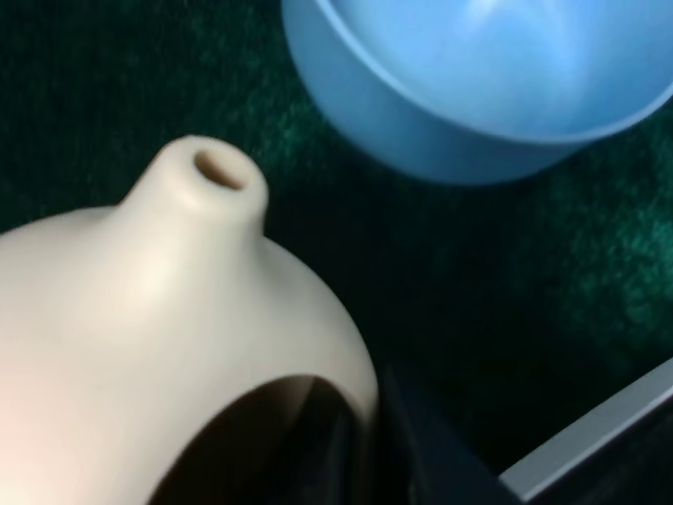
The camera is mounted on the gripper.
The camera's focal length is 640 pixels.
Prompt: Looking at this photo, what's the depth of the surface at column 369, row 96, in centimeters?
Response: About 16.5 centimeters

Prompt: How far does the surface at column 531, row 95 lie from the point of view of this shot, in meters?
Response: About 0.232 meters

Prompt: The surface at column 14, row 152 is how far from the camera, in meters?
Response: About 0.184 meters

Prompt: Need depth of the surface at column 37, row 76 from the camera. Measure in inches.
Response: About 7.5 inches

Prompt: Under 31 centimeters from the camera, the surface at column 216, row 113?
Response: Yes

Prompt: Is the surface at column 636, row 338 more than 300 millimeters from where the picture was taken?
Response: No

